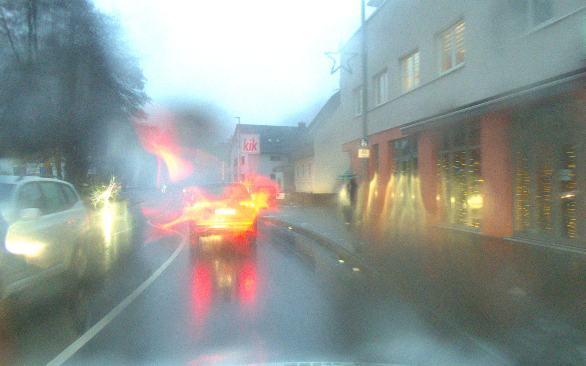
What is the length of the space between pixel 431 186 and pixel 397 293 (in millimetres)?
9406

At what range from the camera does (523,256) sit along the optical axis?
11.4 meters

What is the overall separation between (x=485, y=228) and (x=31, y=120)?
3276 cm

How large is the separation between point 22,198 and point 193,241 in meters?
6.32

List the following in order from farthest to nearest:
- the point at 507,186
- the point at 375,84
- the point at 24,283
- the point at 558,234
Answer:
1. the point at 375,84
2. the point at 507,186
3. the point at 558,234
4. the point at 24,283

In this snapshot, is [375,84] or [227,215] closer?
[227,215]

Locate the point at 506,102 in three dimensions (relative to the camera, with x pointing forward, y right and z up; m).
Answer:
(11.19, 4.73, 1.68)

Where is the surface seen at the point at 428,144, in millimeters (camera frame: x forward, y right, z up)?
(15730, 4185, 1088)

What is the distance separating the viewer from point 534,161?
423 inches

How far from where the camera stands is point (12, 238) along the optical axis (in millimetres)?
5690

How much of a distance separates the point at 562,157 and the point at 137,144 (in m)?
34.5

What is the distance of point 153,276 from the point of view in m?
8.21

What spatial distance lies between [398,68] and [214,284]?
1041cm

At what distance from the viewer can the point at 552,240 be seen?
1018cm

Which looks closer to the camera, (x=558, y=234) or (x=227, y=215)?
(x=558, y=234)

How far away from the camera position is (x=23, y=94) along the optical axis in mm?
33762

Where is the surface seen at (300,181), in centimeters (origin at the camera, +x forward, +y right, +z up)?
(4068, 18, -12)

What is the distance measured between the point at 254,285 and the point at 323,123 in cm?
2347

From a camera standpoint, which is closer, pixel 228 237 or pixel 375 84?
pixel 228 237

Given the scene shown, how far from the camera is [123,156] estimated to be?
4398 cm

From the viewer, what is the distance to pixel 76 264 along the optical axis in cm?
754

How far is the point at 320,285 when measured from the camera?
3454cm

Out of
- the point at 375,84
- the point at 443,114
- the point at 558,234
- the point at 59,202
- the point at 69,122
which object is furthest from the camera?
the point at 69,122
